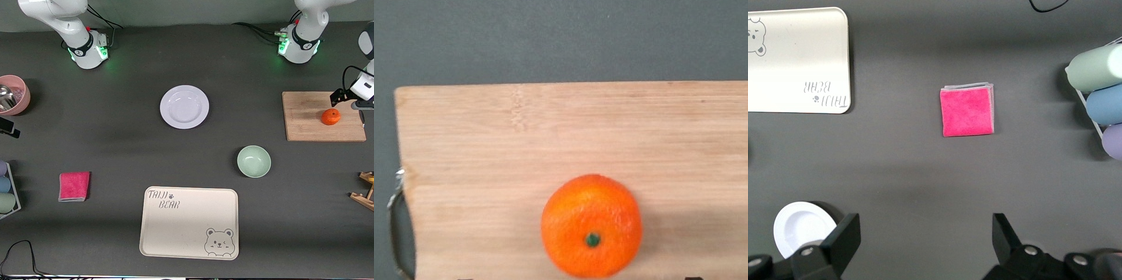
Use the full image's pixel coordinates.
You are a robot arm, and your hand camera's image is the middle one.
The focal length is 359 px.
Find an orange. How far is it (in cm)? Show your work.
Pixel: (593, 225)
Edge pixels: (591, 174), (591, 278)
Size in pixels = 278 - 174 = 104 px
Real size: about 6.8 cm
Depth = focal length * real size / size in pixels = 359 * 6.8 / 104 = 23.5 cm
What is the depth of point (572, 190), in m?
0.228
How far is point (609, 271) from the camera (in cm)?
22.6
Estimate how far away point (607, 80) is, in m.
0.270
